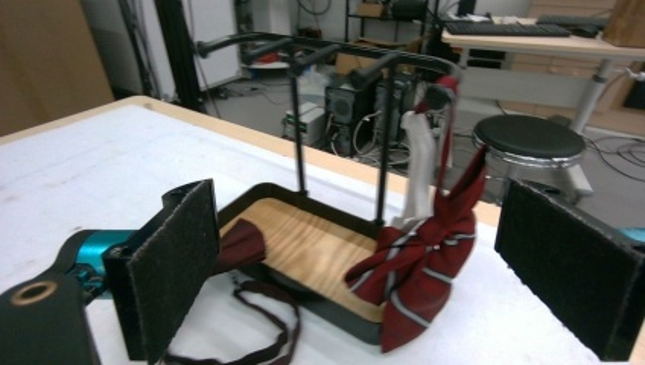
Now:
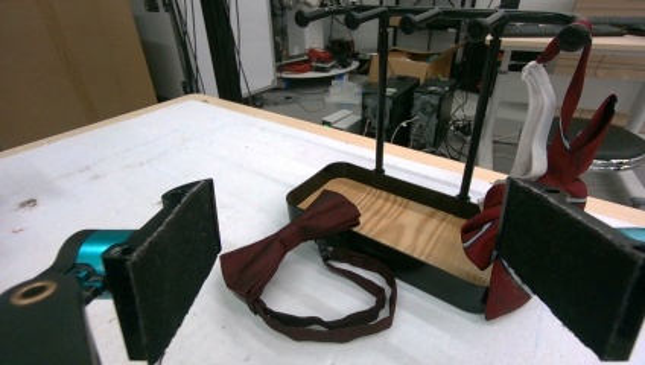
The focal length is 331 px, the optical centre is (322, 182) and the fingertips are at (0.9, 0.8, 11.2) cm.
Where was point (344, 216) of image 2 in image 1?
[252, 250]
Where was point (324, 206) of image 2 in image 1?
[236, 237]
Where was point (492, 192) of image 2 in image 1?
[383, 234]
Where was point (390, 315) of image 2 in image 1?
[289, 353]
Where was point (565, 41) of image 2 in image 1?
[429, 102]
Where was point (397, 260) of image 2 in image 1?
[306, 293]
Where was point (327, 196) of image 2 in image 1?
[241, 226]
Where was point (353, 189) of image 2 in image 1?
[278, 211]
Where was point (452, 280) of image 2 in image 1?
[351, 316]
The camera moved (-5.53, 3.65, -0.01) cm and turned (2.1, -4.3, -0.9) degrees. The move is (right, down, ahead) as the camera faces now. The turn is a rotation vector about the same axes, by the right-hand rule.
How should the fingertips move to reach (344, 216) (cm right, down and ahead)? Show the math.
Match in image 1: (252, 250)
Lens distortion: small
Corrected for the turn = (252, 250) rotated by (-2.1, 4.3, 0.9) degrees = (276, 261)
Disparity in x = 276 - 344 = -68 px
Pixels from centre = 276 - 322 = -46 px
Depth = (focal length * move right - pixels from centre * move ahead) / disparity = (331 * (-5.53) - (-46) * (-0.01)) / (-68) = (-1830.43 - 0.46) / (-68) = -1830.89 / (-68) = 26.9 cm
Right of the camera = (x - centre x) * depth / focal length = (344 - 322) * 26.9 / 331 = 1.8 cm
Down from the camera = (y - centre y) * depth / focal length = (216 - 182) * 26.9 / 331 = 2.8 cm
Offset = (right, down, depth) - fingertips = (1.8, 2.8, 26.9) - (0.9, 0.8, 11.2) = (0.9, 2.0, 15.7) cm
Is that point where the fingertips would close? no
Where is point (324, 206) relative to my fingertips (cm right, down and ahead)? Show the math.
Match in image 1: (236, 237)
Lens distortion: small
Corrected for the turn = (236, 237) rotated by (-2.1, 4.3, 0.9) degrees = (261, 247)
Disparity in x = 261 - 324 = -63 px
Pixels from centre = 261 - 322 = -61 px
Depth = (focal length * move right - pixels from centre * move ahead) / disparity = (331 * (-5.53) - (-61) * (-0.01)) / (-63) = (-1830.43 - 0.61) / (-63) = -1831.04 / (-63) = 29.1 cm
Right of the camera = (x - centre x) * depth / focal length = (324 - 322) * 29.1 / 331 = 0.2 cm
Down from the camera = (y - centre y) * depth / focal length = (206 - 182) * 29.1 / 331 = 2.1 cm
Offset = (right, down, depth) - fingertips = (0.2, 2.1, 29.1) - (0.9, 0.8, 11.2) = (-0.7, 1.3, 17.9) cm
Is that point where the fingertips would close? no
